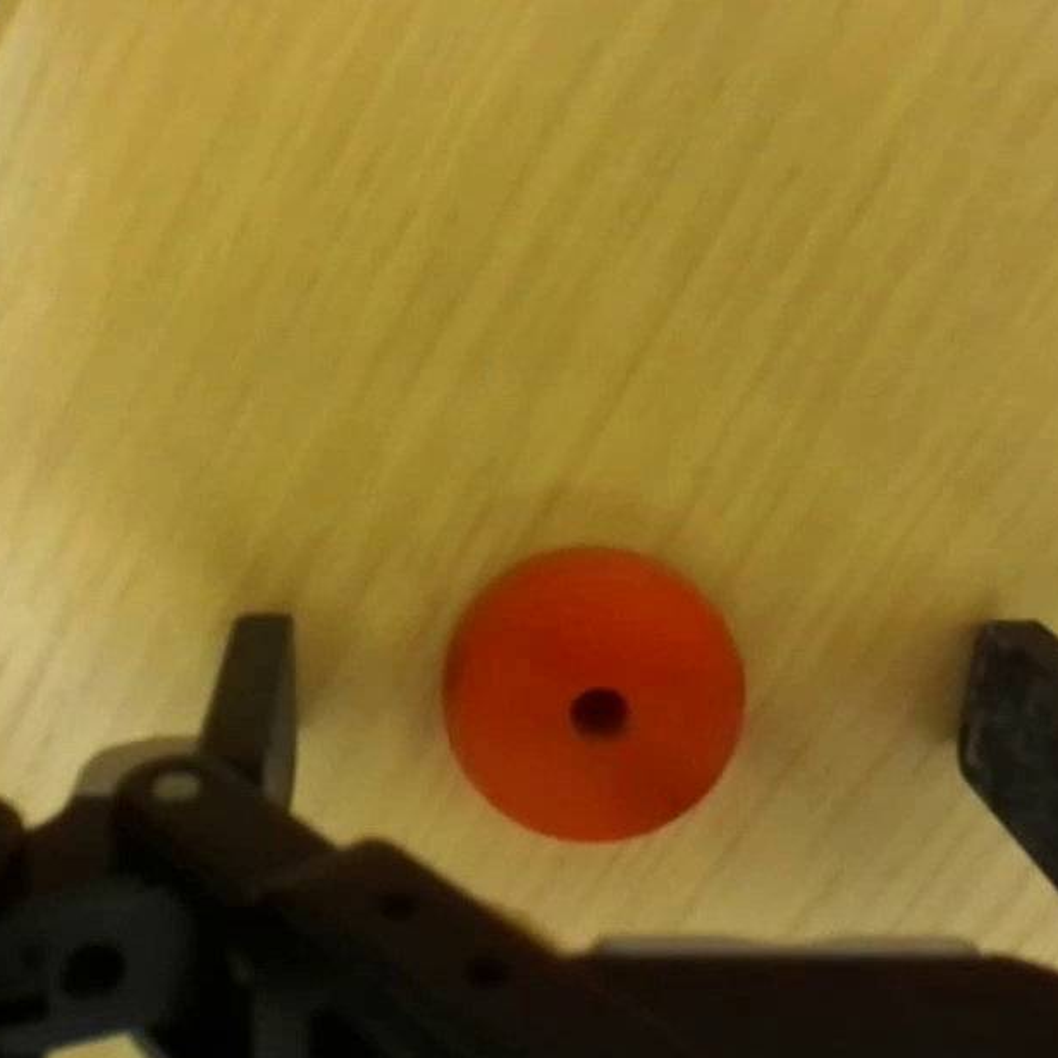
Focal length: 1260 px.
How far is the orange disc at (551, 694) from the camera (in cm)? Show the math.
Physical size ≈ 3.6 cm
Edge pixels: (444, 694), (742, 694)
Size in pixels = 742 - 444 = 298 px
Depth = focal length · physical size / size in pixels = 1260 · 3.6 / 298 = 15.2 cm
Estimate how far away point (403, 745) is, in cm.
16.6
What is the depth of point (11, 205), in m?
0.150
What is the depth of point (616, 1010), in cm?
7.9
